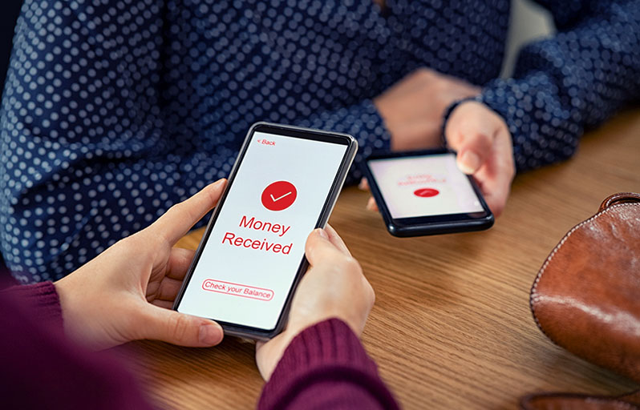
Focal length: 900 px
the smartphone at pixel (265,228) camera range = 597 mm
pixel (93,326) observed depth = 546 mm
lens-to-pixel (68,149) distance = 674 mm
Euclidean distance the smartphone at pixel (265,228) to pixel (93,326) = 127 mm
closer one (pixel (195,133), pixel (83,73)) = pixel (83,73)
